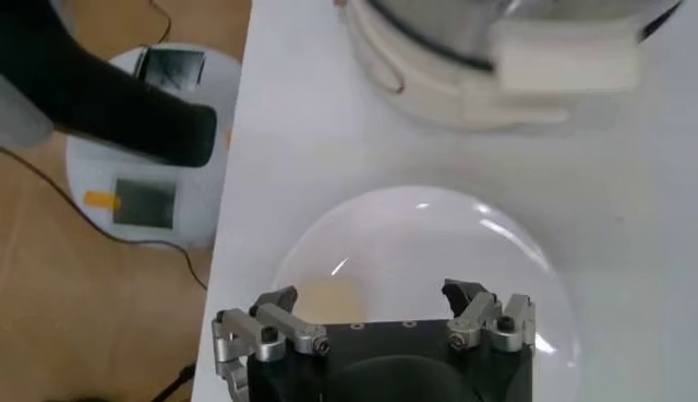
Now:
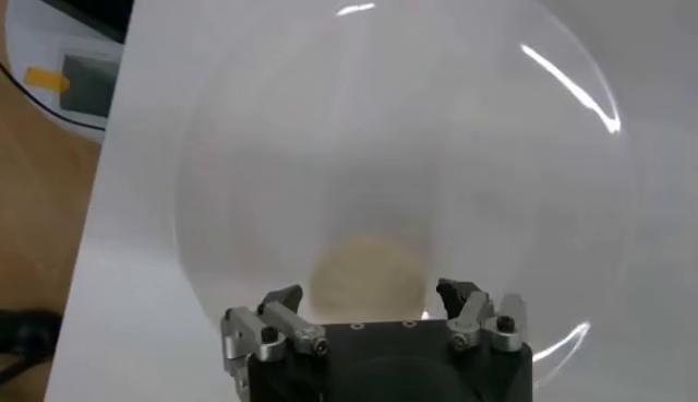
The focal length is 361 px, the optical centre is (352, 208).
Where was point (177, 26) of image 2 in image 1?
[247, 233]
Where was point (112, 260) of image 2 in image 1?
out of view
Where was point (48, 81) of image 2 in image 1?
[103, 201]
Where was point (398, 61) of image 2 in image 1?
[400, 249]
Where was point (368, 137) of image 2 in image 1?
[384, 303]
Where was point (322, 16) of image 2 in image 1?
[347, 226]
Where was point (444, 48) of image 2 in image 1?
[431, 238]
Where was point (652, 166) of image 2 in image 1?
[585, 304]
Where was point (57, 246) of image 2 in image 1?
[104, 335]
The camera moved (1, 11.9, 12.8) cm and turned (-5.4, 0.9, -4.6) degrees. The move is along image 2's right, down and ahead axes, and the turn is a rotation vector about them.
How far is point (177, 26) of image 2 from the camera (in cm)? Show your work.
Same point in image 1: (247, 233)
Lens distortion: small
Without the rotation = (247, 233) rotated by (5.4, -0.9, 4.6) degrees = (241, 190)
Shift in y = 190 - 26 = 164 px
Pixels from centre = 190 - 208 = -18 px
Depth = (focal length * move down - pixels from centre * move ahead) / shift = (361 * 11.9 - (-18) * 12.8) / 164 = (4295.9 - (-230.4)) / 164 = 4526.3 / 164 = 27.6 cm
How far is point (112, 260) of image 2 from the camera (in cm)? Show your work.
Same point in image 1: out of view, so can't triangulate
Depth by eye ~ 25.9 cm
